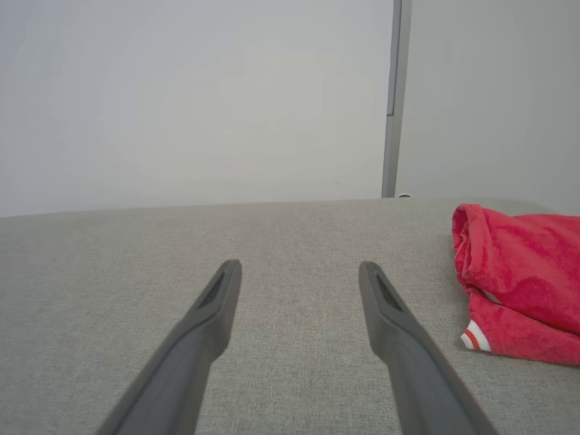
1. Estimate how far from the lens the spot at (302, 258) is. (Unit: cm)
31.8 centimeters
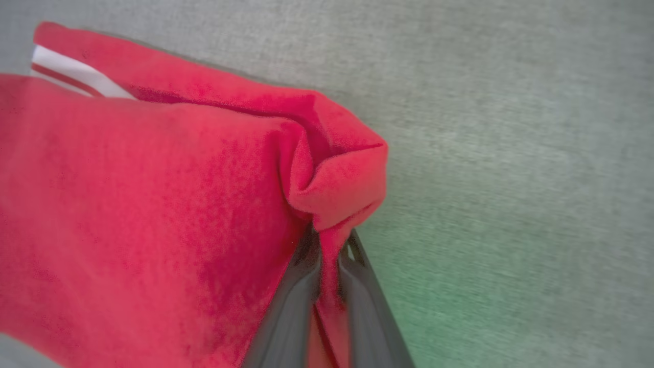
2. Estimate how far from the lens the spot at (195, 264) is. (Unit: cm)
11.0 centimeters
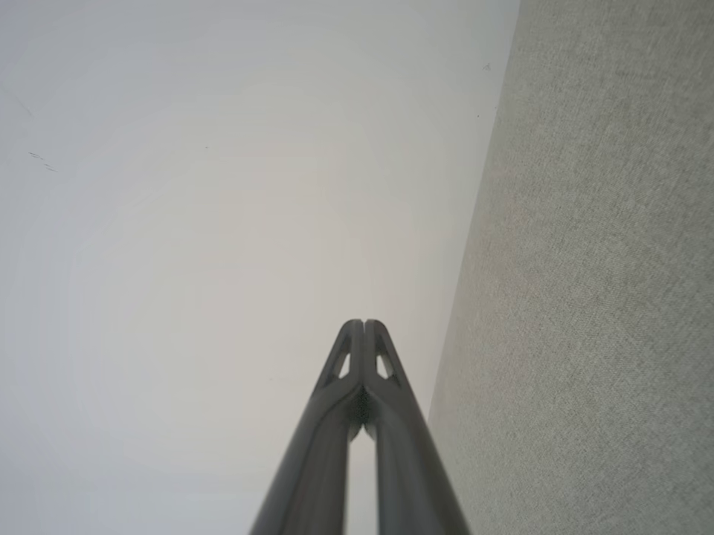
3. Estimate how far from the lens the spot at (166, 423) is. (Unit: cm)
66.0 centimeters
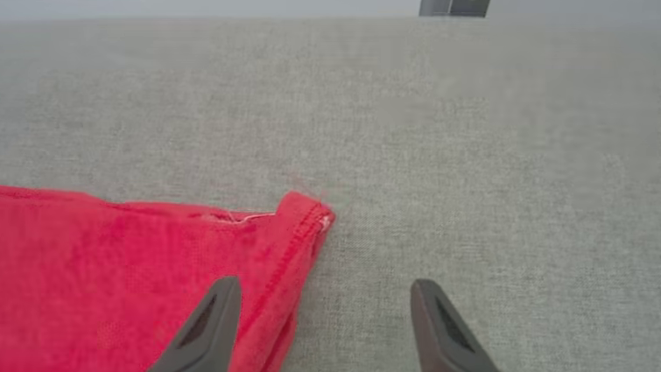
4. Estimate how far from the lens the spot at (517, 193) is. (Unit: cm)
21.2 centimeters
